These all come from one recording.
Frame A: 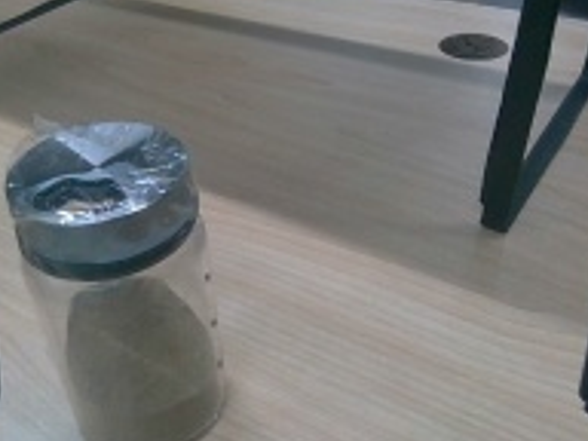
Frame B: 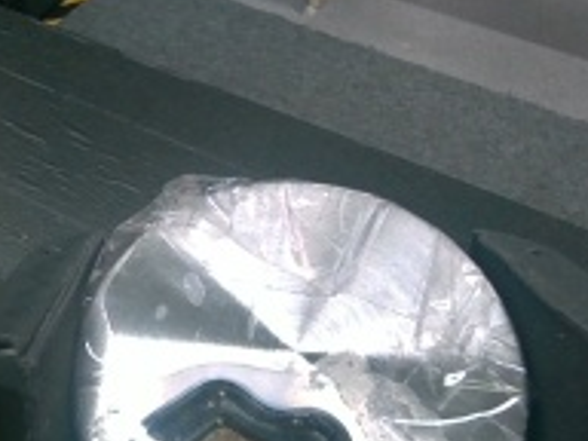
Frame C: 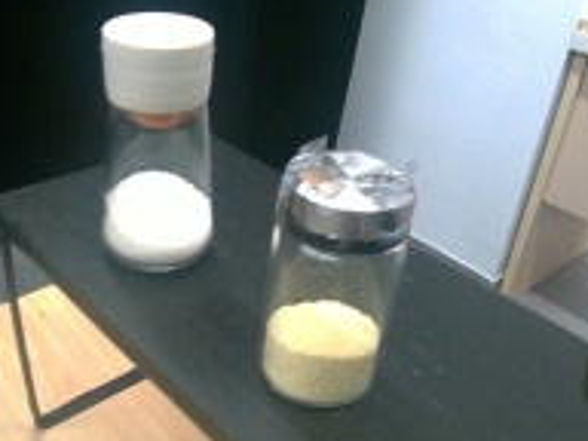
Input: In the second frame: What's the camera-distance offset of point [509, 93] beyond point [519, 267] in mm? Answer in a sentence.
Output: Depth-wise, point [509, 93] exceeds point [519, 267] by 1505 millimetres.
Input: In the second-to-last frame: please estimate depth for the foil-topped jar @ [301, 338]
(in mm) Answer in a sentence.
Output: The camera is separated from the foil-topped jar @ [301, 338] by 81 millimetres.
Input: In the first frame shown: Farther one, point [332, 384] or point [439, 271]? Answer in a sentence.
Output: Depth comparison of point [332, 384] and point [439, 271]: the farther is point [439, 271].
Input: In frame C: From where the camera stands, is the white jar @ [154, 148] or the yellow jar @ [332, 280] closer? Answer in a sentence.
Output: Depth-wise, of the white jar @ [154, 148] and the yellow jar @ [332, 280], the nearer is the yellow jar.
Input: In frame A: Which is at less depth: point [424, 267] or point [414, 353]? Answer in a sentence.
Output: In the depth comparison of point [424, 267] and point [414, 353], the closer one is point [414, 353].
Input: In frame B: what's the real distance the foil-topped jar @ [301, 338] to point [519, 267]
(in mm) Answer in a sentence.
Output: The Euclidean distance from the foil-topped jar @ [301, 338] to point [519, 267] measures 33 millimetres.
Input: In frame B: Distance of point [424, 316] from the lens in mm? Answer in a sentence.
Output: Seen from the camera, point [424, 316] lies at a depth of 86 millimetres.
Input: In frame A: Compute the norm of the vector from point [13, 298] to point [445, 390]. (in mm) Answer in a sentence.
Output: The segment joining point [13, 298] and point [445, 390] has a length of 204 millimetres.
